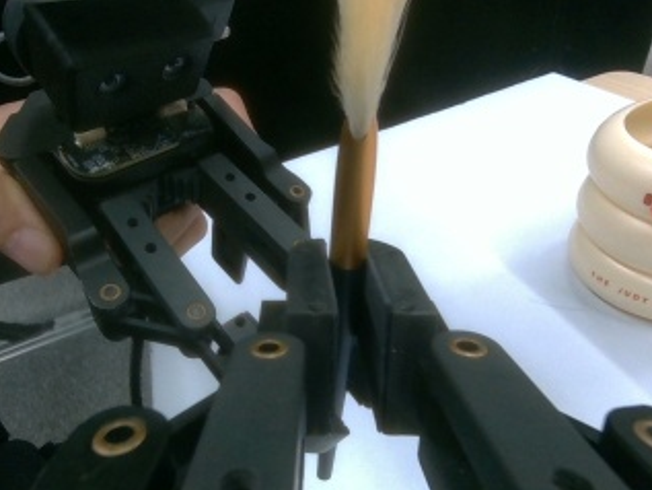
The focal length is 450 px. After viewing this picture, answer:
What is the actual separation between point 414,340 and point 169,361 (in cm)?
25.3

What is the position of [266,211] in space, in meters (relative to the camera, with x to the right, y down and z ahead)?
(-0.021, -0.012, 0.155)

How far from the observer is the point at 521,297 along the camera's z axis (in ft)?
0.946

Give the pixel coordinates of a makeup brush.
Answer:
[354,192]

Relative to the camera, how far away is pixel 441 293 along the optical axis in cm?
30.1

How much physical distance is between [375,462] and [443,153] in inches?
11.82

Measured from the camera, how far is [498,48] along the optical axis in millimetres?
1039

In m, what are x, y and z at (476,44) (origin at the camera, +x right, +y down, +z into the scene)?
(0.331, -0.444, 1.006)

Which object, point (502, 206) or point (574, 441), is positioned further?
point (502, 206)

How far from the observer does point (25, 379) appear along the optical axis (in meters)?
1.163

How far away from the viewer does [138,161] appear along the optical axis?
0.444ft

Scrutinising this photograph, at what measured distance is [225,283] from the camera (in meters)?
0.340

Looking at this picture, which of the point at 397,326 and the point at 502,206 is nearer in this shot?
the point at 397,326

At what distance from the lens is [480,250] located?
32.6cm

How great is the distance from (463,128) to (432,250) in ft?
0.622

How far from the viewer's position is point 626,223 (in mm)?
238

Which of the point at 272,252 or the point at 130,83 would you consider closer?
the point at 130,83

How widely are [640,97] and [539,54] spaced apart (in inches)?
28.58
